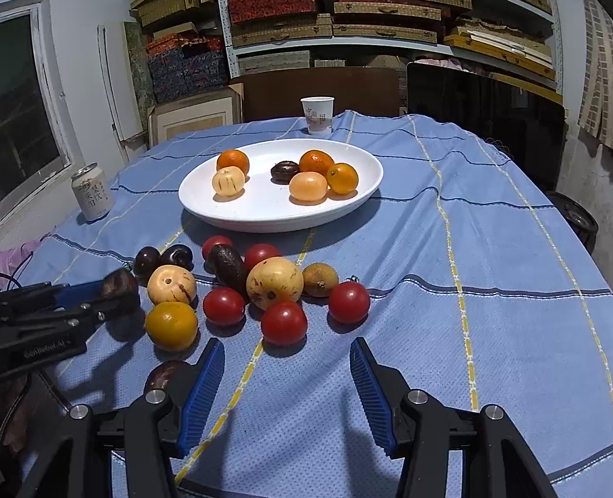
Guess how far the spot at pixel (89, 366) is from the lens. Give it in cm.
15.7 cm from the camera.
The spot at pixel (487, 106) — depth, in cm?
I'd say 102.5 cm.
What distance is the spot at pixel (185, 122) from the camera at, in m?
Roughly 1.379 m from the viewpoint.
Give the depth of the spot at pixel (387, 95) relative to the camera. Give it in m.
1.212 m, roughly.
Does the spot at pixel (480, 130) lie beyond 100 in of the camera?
No
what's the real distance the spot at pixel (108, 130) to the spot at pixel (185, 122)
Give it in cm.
I'd say 47.2 cm.
